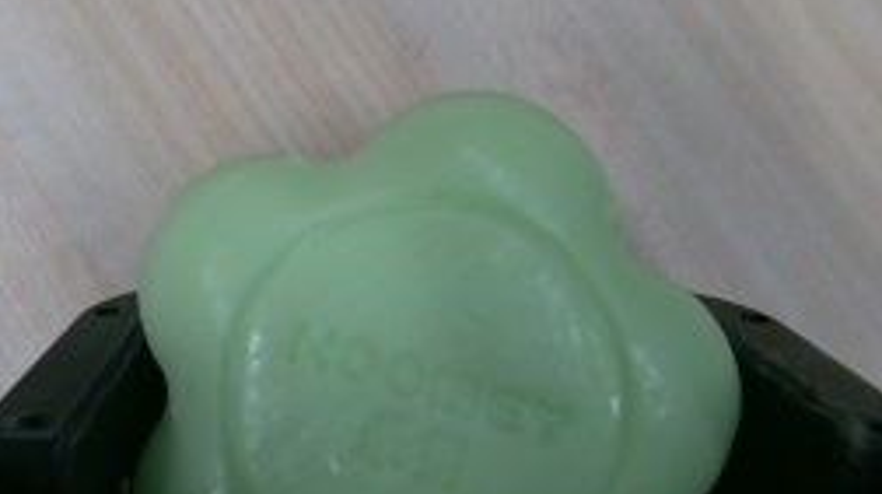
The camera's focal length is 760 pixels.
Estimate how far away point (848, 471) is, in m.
0.07
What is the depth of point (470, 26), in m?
0.12
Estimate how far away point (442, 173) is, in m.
0.07
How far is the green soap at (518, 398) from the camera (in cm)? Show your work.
Real size ~ 5.6 cm
Endpoints: (169, 387), (736, 406)
Size in pixels = sqrt((736 - 169)**2 + (406 - 387)**2) = 567 px
Distance from the camera = focal length * real size / size in pixels = 760 * 5.6 / 567 = 7.5 cm
